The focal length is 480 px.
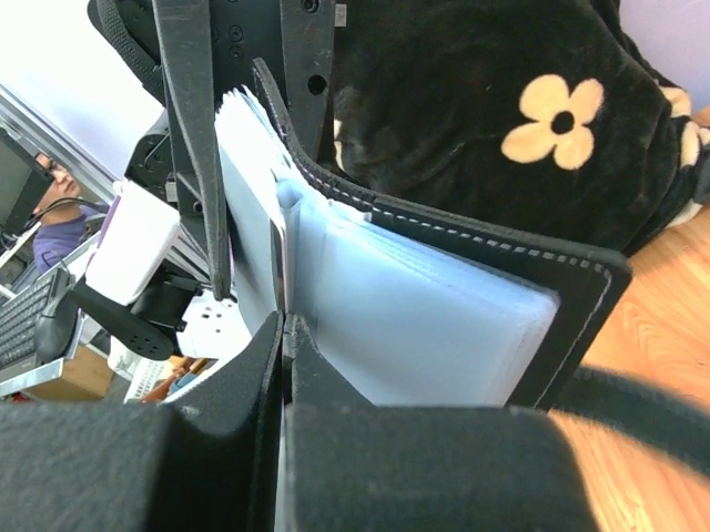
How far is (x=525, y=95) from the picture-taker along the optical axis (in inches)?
17.46

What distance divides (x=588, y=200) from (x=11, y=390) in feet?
2.481

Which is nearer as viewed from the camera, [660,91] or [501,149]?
[501,149]

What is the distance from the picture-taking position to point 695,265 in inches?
20.14

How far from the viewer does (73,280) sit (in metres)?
0.602

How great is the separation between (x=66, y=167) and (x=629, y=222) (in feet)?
2.402

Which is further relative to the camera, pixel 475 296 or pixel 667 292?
pixel 667 292

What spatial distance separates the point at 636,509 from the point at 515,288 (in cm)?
39.6

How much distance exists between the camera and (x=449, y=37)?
1.338 feet

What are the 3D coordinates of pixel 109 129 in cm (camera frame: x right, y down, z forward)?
(-35.3, -19.7, 65.0)

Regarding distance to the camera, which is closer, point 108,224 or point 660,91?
point 108,224

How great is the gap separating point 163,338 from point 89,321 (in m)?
0.157

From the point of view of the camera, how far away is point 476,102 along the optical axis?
442 millimetres

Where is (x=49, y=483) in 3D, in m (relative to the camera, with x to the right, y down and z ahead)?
(-0.020, 0.014, 0.029)

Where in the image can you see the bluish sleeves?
(419, 321)

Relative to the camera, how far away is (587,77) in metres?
0.455

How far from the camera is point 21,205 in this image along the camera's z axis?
63.0cm

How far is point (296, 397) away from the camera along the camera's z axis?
83 mm
